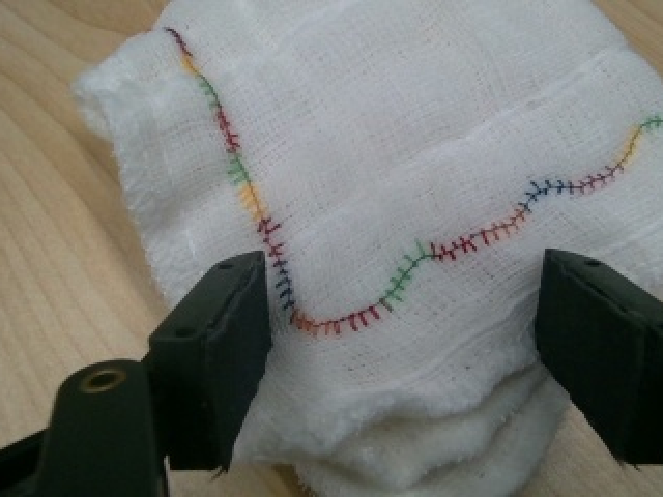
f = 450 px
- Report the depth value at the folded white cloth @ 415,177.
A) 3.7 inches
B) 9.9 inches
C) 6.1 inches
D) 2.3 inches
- A)
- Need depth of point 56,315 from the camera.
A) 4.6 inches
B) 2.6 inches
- A)
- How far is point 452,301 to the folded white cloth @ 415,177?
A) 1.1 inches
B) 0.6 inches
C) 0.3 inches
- A)
